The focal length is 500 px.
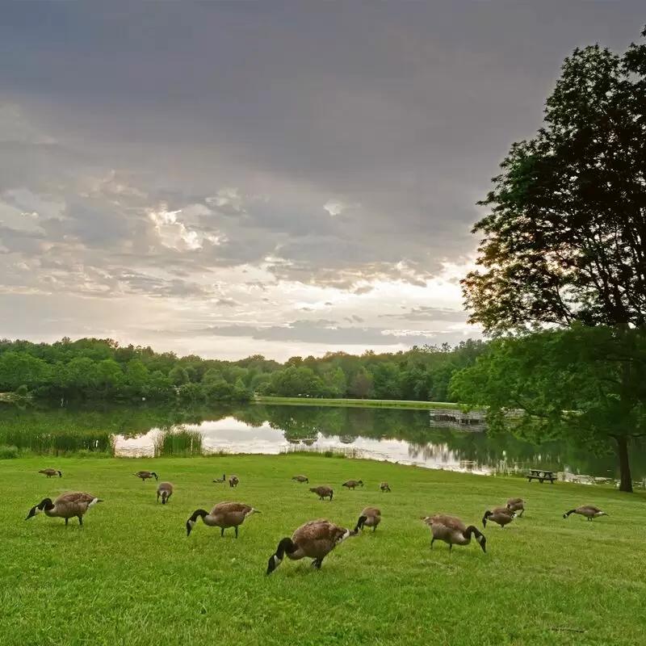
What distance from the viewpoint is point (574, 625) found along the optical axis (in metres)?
7.81

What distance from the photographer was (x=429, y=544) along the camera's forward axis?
12406 millimetres

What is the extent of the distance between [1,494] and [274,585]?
15.0 metres

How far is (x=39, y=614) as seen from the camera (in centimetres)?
705

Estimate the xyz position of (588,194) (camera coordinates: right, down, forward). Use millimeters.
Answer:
(14196, -6893, 26656)

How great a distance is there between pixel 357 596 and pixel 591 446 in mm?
35127

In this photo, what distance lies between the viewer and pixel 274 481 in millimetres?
28516

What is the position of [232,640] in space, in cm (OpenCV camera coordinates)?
(-120, 424, 664)

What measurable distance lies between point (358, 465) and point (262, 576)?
3248 centimetres

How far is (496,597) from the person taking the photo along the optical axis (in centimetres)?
875

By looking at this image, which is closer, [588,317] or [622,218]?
[622,218]

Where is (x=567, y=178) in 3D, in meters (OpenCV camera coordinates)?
(13.39, -7.94, 27.30)

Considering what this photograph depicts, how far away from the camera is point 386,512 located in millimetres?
18406

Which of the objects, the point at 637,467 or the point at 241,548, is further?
the point at 637,467

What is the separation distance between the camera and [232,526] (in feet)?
41.5

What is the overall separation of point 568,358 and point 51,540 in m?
26.7

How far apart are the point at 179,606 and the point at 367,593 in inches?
122

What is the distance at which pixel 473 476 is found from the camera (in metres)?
37.9

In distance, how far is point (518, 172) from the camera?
27203mm

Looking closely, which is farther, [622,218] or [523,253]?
[523,253]

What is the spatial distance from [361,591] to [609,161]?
2595 centimetres

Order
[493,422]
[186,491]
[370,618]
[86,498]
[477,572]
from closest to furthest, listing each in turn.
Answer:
[370,618], [477,572], [86,498], [186,491], [493,422]

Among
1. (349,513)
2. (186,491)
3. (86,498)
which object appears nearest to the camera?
(86,498)
